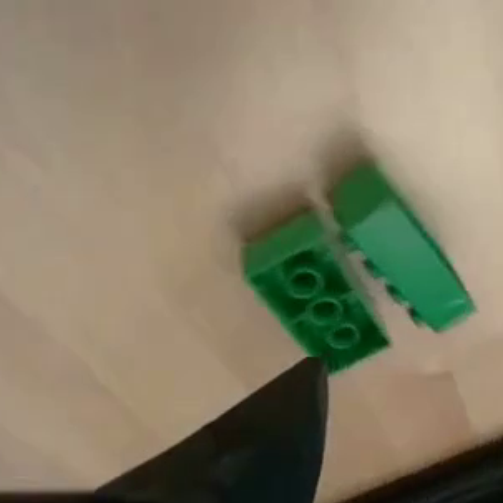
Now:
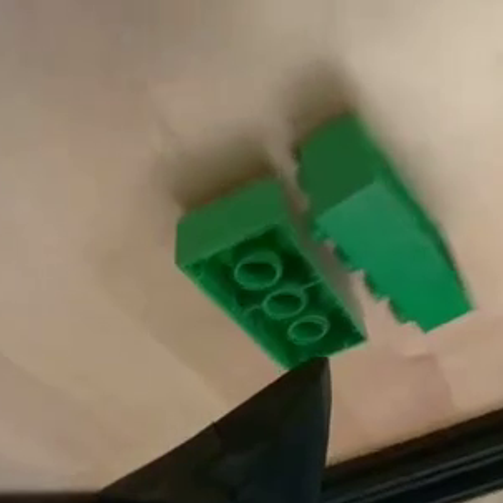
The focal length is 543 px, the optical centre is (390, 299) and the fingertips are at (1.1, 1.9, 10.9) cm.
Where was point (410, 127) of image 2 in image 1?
[415, 169]
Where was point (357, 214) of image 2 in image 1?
[378, 230]
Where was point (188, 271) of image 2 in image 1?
[251, 283]
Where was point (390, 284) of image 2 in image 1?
[408, 288]
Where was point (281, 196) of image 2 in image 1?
[319, 225]
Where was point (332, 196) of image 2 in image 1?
[357, 215]
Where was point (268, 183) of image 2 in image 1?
[308, 216]
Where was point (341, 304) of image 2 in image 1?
[369, 313]
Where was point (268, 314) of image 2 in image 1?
[312, 321]
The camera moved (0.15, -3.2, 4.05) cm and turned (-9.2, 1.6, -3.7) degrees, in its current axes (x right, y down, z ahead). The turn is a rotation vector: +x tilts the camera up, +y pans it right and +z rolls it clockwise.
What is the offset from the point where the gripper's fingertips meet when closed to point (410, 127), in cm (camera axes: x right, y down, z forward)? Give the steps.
Match in image 1: (415, 169)
Lens distortion: small
Without the rotation = (415, 169) rotated by (9.2, -1.6, 3.7) degrees = (412, 74)
Shift in y = 74 - 127 = -53 px
Pixels from centre = 74 - 299 = -225 px
Depth = (focal length × move down - pixels from centre × move ahead) / shift = (543 × (-3.2) - (-225) × 4.05) / (-53) = (-1737.6 - (-911.25)) / (-53) = -826.35 / (-53) = 15.6 cm
Right of the camera = (x - centre x) × depth / focal length = (410 - 390) × 15.6 / 543 = 0.6 cm
Down from the camera = (y - centre y) × depth / focal length = (127 - 299) × 15.6 / 543 = -4.9 cm
From the fingertips = (right, down, depth) - fingertips = (0.6, -4.9, 15.6) - (1.1, 1.9, 10.9) = (-0.5, -6.8, 4.7) cm
Between the fingers? no
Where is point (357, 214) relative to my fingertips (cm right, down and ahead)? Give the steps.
Match in image 1: (378, 230)
Lens distortion: small
Without the rotation = (378, 230) rotated by (9.2, -1.6, 3.7) degrees = (370, 138)
Shift in y = 138 - 214 = -76 px
Pixels from centre = 138 - 299 = -161 px
Depth = (focal length × move down - pixels from centre × move ahead) / shift = (543 × (-3.2) - (-161) × 4.05) / (-76) = (-1737.6 - (-652.05)) / (-76) = -1085.55 / (-76) = 14.3 cm
Right of the camera = (x - centre x) × depth / focal length = (357 - 390) × 14.3 / 543 = -0.9 cm
Down from the camera = (y - centre y) × depth / focal length = (214 - 299) × 14.3 / 543 = -2.2 cm
From the fingertips = (right, down, depth) - fingertips = (-0.9, -2.2, 14.3) - (1.1, 1.9, 10.9) = (-2.0, -4.1, 3.4) cm
Between the fingers? no
